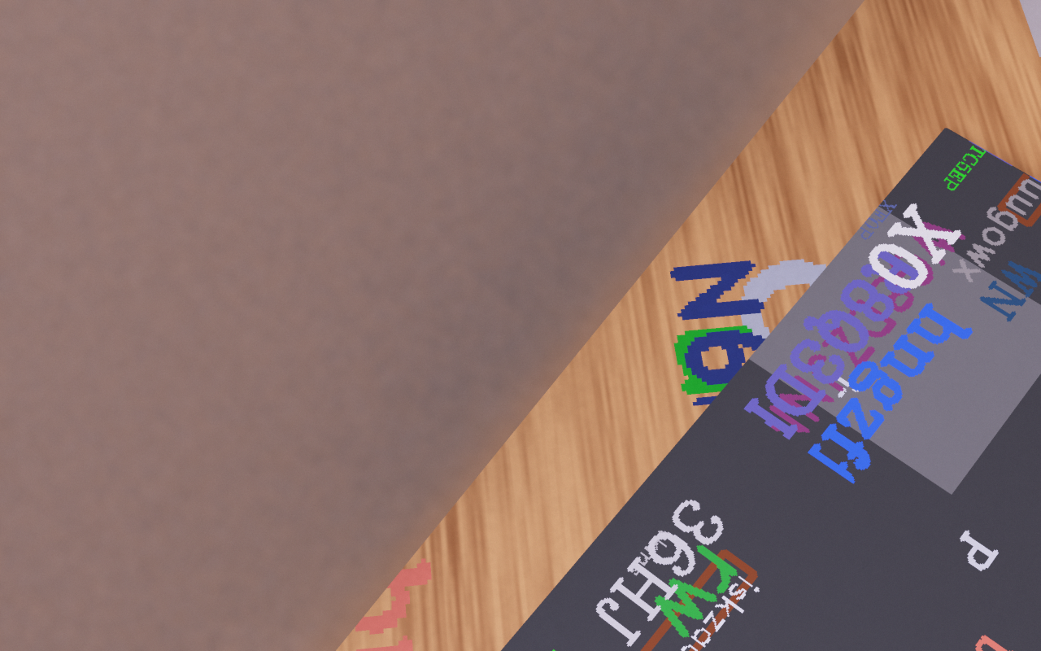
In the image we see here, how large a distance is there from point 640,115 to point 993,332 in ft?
0.243

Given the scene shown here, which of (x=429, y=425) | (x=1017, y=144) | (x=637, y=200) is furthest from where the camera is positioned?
(x=1017, y=144)

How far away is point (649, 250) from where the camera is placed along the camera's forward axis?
278 mm

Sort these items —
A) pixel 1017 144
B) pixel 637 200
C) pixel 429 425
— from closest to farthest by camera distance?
pixel 429 425 < pixel 637 200 < pixel 1017 144

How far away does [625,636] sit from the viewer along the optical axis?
0.753 feet

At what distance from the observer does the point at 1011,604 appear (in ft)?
0.759

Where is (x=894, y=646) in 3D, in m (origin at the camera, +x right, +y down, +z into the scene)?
(0.057, 0.049, 0.228)

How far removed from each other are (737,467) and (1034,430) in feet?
0.163

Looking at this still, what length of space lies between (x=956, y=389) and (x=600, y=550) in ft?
0.219

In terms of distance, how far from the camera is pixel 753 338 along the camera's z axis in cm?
27.5

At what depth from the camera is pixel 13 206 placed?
0.389ft

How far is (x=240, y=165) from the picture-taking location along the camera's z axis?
0.144 m

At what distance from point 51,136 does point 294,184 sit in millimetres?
39

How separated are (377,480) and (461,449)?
1.11 inches

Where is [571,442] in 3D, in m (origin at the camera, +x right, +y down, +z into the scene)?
(0.009, 0.021, 0.265)

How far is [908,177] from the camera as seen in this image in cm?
27.2

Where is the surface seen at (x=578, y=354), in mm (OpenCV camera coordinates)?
(11, 5, 274)

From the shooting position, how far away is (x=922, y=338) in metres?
0.255

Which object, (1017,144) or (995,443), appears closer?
(995,443)

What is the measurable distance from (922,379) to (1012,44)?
0.095m

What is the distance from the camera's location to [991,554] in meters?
0.235

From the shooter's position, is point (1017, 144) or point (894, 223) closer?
point (894, 223)
